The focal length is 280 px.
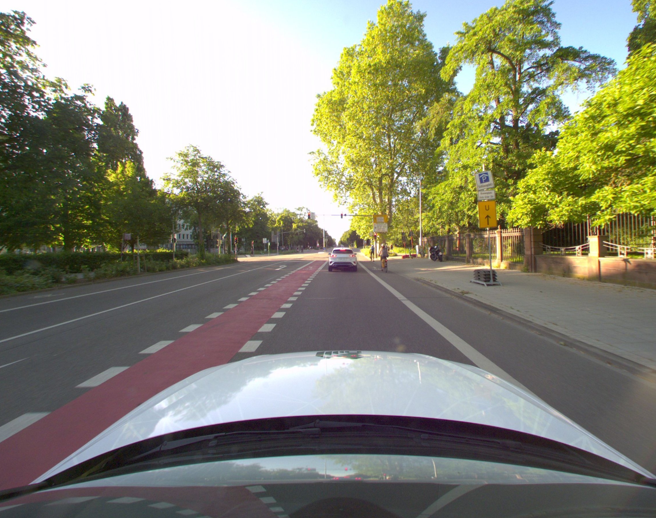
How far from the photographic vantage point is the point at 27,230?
20341mm

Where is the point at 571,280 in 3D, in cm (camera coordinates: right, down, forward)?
(815, 71, 917)

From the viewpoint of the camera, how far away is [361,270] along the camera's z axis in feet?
59.4

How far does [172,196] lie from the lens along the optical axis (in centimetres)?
2452

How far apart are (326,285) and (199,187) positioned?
21133 mm

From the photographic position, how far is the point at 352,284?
449 inches

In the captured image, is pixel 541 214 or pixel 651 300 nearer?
pixel 651 300

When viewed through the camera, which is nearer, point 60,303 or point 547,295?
point 547,295

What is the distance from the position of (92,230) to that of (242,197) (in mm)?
13748

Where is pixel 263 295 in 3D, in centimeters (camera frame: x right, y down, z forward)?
(-203, 113, 897)

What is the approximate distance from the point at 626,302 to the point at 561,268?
5.00 metres

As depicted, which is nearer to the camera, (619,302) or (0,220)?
(619,302)

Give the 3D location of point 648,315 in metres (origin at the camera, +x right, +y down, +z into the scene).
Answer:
(5.99, 1.03, 5.12)

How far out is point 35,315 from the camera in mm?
7304

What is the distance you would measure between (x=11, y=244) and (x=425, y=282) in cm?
2812

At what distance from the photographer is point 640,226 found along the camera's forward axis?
10063 millimetres

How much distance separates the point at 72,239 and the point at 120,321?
84.6ft

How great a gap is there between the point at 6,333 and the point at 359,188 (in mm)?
34481

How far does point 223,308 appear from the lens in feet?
23.5

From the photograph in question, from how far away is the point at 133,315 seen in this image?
670cm

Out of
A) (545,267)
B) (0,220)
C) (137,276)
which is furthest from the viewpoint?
(0,220)

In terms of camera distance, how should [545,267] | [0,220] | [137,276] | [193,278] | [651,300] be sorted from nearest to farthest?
1. [651,300]
2. [545,267]
3. [193,278]
4. [137,276]
5. [0,220]

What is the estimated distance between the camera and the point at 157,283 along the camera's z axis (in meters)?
13.7
